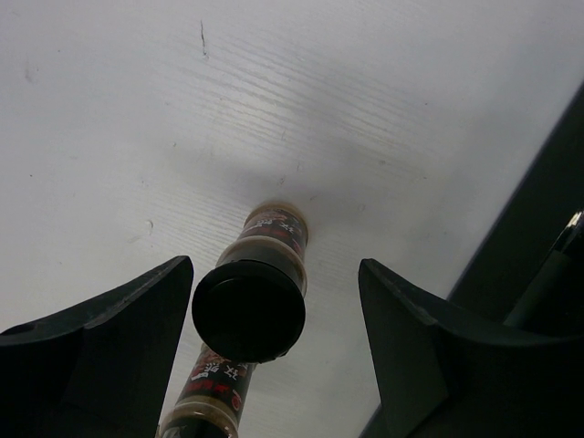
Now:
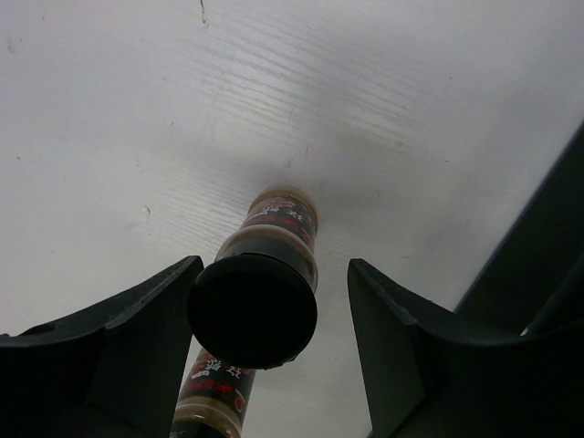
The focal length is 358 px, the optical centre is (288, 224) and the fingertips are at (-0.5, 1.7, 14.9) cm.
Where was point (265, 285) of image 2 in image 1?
[258, 288]
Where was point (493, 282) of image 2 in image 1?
[469, 290]
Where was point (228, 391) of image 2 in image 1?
[226, 391]
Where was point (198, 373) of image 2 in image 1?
[198, 375]
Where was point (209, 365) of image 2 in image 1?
[208, 367]
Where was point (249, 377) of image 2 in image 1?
[245, 379]
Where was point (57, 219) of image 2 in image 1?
[65, 232]
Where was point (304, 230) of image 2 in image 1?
[295, 241]
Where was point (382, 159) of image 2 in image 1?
[367, 176]
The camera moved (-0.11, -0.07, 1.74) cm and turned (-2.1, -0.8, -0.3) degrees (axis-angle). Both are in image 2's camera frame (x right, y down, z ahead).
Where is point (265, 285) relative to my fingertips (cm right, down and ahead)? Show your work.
In image 1: (258, 288)
Lens distortion: small
With the camera's turn undone = (258, 288) rotated by (2.1, 0.8, 0.3) degrees = (263, 274)
Parallax in y = 274 − 285 = -11 px
Pixels from centre = 274 − 224 = 50 px
Depth = (focal length × move down − pixels from centre × move ahead) ÷ parallax = (358 × (-0.07) − 50 × 1.74) ÷ (-11) = (-25.06 − 87) ÷ (-11) = -112.06 ÷ (-11) = 10.2 cm
Right of the camera = (x − centre x) × depth ÷ focal length = (265 − 288) × 10.2 ÷ 358 = -0.7 cm
Down from the camera = (y − centre y) × depth ÷ focal length = (285 − 224) × 10.2 ÷ 358 = 1.7 cm
Offset = (right, down, depth) − fingertips = (-0.7, 1.7, 10.2) − (-0.5, 1.7, 14.9) = (-0.2, 0.0, -4.7) cm
Between the fingers? no
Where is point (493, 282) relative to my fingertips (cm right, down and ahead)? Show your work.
In image 1: (469, 290)
Lens distortion: small
With the camera's turn undone = (469, 290) rotated by (2.1, 0.8, 0.3) degrees = (474, 278)
Parallax in x = 474 − 493 = -19 px
Pixels from centre = 474 − 288 = 186 px
Depth = (focal length × move right − pixels from centre × move ahead) ÷ parallax = (358 × (-0.11) − 186 × 1.74) ÷ (-19) = (-39.38 − 323.64) ÷ (-19) = -363.02 ÷ (-19) = 19.1 cm
Right of the camera ≈ 11.1 cm
Down from the camera ≈ 3.1 cm
Offset = (right, down, depth) − fingertips = (11.1, 3.1, 19.1) − (-0.5, 1.7, 14.9) = (11.6, 1.4, 4.2) cm
Between the fingers? no
